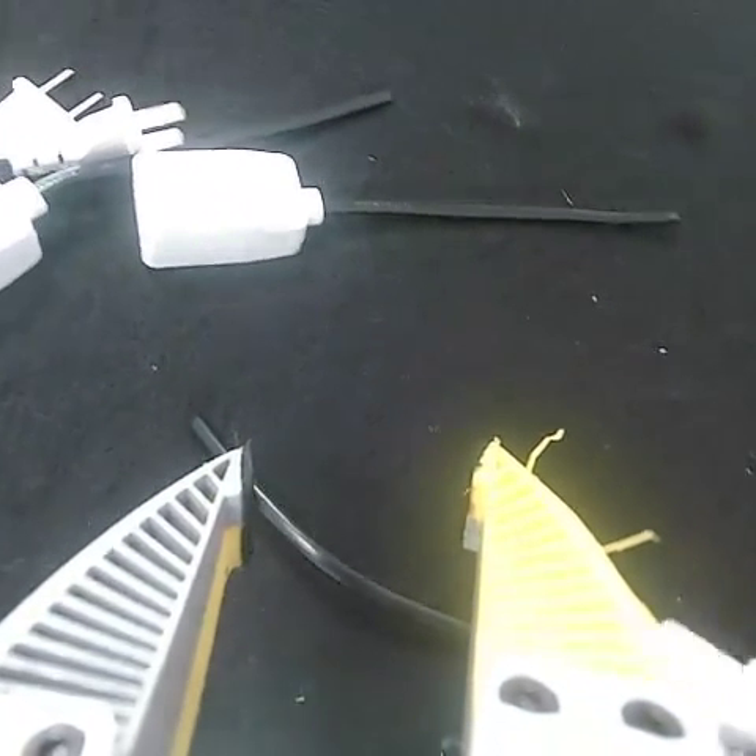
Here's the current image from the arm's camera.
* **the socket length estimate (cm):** 6
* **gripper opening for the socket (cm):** 4
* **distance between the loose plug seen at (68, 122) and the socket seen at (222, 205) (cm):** 6
